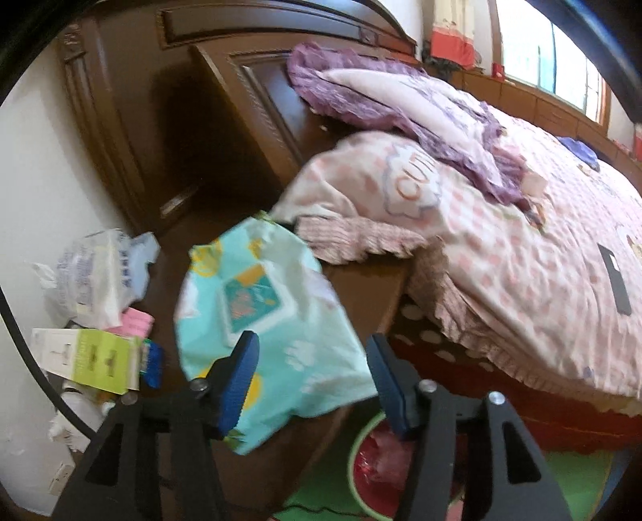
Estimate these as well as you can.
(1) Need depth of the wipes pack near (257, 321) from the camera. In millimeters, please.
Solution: The depth is 181 mm.
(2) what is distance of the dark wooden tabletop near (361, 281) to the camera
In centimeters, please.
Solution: The depth is 24.3 cm.
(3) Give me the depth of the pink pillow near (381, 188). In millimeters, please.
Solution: Around 275 mm.
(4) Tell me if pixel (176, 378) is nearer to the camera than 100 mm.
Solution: No
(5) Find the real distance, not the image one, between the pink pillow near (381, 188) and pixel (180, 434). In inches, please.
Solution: They're about 11.6 in apart.
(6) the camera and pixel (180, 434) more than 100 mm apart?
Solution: No
